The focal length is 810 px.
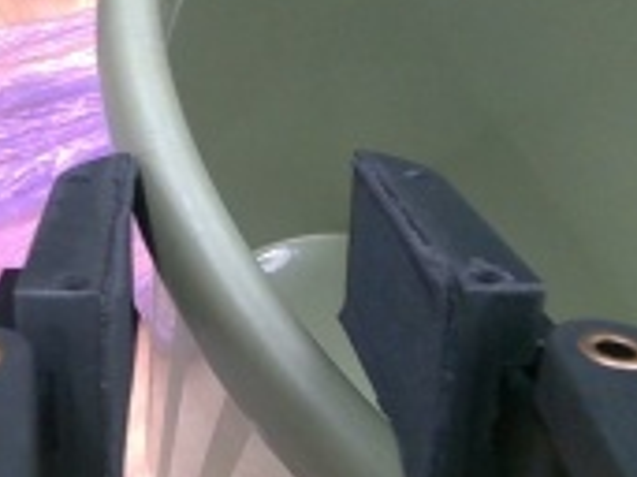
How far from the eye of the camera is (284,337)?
0.088 meters

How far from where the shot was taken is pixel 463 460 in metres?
0.081

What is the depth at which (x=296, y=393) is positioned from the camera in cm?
8.6

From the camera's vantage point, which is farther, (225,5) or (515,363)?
(225,5)

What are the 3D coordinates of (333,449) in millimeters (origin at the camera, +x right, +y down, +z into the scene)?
(1, 21, 86)

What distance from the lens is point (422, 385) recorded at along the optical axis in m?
0.082

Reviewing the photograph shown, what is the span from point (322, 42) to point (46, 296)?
0.567ft

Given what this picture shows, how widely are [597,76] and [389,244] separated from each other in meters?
0.184

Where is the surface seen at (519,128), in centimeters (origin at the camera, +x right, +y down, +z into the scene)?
(6.0, -3.4, 26.1)

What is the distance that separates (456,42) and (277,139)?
0.060 m

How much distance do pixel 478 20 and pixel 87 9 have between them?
215 millimetres

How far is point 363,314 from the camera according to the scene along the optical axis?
0.099 meters

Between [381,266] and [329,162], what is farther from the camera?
[329,162]

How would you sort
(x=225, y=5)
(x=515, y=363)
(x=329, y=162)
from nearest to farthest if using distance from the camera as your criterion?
(x=515, y=363)
(x=225, y=5)
(x=329, y=162)

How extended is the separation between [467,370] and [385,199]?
2.2 cm

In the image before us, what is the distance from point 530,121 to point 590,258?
0.153ft

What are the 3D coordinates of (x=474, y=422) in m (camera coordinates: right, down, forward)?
(0.014, 0.017, 0.080)

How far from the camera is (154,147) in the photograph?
0.312ft

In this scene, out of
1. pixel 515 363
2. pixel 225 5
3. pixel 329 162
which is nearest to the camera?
pixel 515 363

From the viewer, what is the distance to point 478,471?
0.082 metres

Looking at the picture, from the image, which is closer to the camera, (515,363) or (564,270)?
(515,363)

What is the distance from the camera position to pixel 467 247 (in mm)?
81

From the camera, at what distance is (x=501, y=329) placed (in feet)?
0.249
